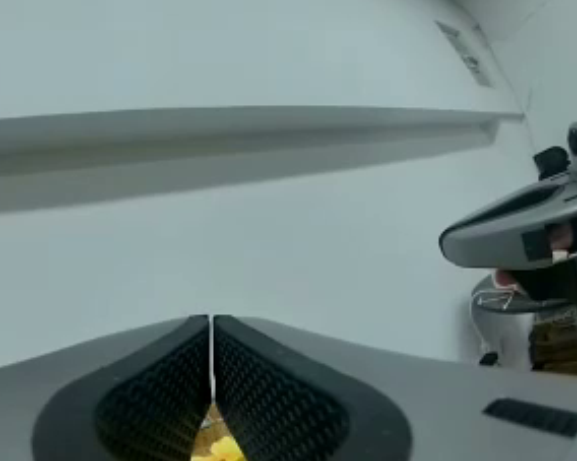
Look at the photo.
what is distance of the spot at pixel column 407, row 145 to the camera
About 1318 mm.
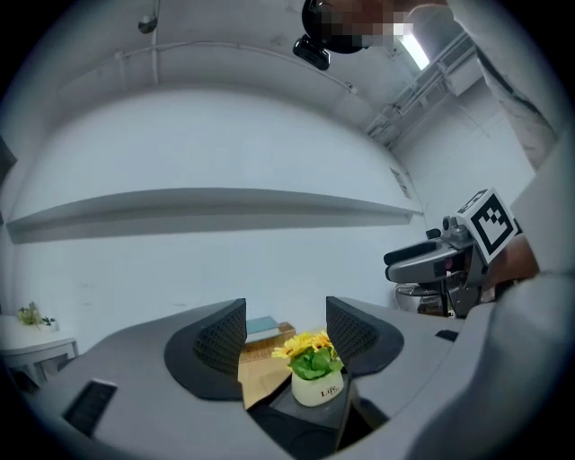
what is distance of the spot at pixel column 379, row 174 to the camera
About 1381 mm.
